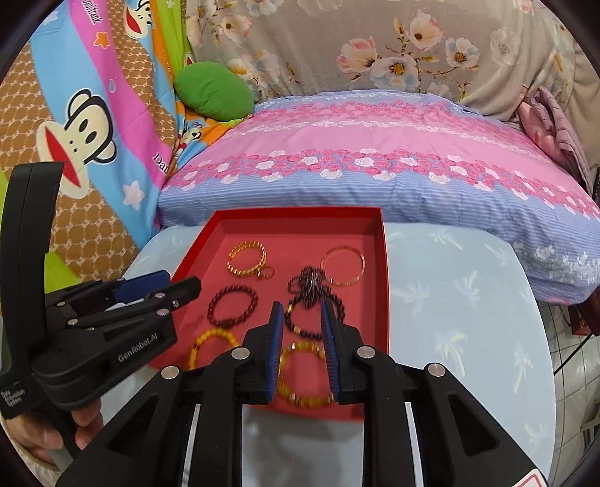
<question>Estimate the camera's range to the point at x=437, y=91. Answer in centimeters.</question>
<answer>71.9cm</answer>
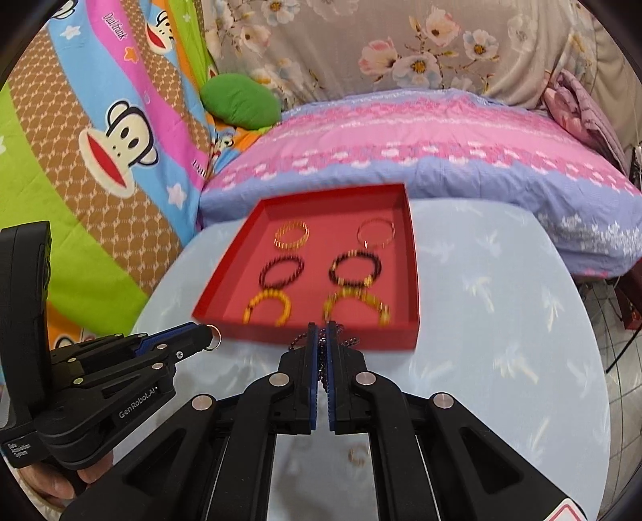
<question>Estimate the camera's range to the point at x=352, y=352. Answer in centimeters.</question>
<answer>9.7cm</answer>
